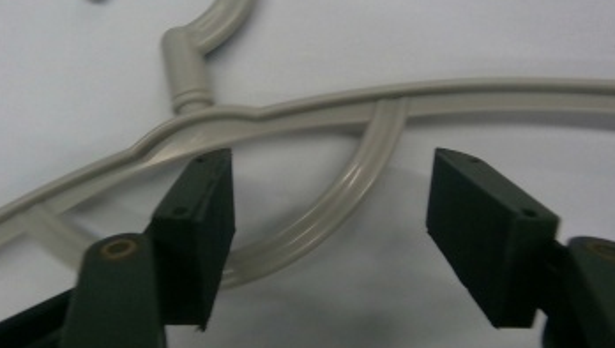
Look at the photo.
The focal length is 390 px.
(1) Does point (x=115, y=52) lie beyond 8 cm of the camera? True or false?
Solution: True.
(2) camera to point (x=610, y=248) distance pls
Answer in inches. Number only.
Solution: 2.6
